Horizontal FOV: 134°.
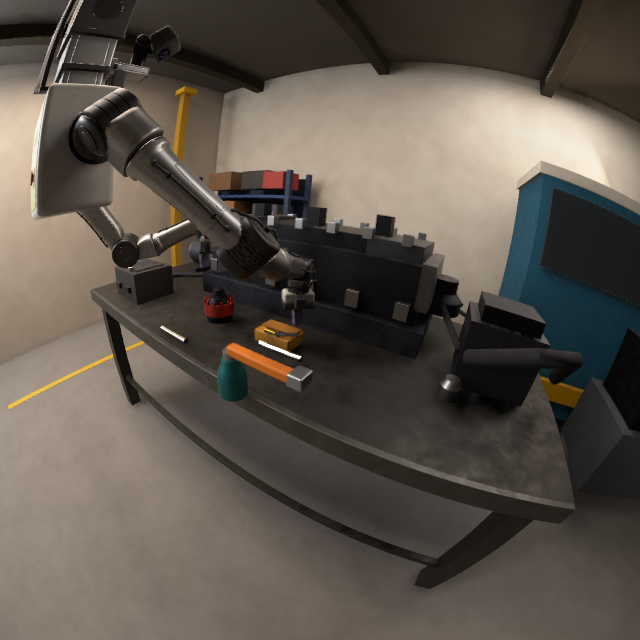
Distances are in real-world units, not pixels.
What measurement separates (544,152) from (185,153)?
164.53 inches

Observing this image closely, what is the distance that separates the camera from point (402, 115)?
211.6 centimetres

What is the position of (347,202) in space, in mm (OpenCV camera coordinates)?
(295, -1262, 2736)

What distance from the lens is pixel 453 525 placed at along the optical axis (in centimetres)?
100.3

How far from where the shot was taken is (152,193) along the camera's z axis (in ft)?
8.935

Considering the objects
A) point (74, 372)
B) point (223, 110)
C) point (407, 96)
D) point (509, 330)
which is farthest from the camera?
point (223, 110)

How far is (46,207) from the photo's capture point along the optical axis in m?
0.288

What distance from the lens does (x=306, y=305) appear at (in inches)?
33.62

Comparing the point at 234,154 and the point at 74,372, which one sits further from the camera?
the point at 234,154

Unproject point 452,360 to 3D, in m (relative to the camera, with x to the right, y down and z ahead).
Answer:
(0.476, 0.146, 0.895)

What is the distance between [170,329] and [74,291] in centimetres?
260.0

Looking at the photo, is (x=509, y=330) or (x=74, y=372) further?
(x=74, y=372)

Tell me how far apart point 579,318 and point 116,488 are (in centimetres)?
294.5

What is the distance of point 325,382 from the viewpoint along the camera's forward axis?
29.15 inches

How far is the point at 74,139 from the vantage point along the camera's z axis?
27.2 cm

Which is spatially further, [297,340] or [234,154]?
[234,154]

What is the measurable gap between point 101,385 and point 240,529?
160.8cm

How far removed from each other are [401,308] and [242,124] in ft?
12.020

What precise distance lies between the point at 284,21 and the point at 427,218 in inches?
92.72

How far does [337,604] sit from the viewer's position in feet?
2.183

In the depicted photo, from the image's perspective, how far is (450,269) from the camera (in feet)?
8.017

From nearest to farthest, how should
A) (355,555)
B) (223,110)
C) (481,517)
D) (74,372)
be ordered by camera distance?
(355,555) → (481,517) → (74,372) → (223,110)

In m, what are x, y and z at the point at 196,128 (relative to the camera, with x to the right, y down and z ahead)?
(-1.713, -2.656, 2.857)
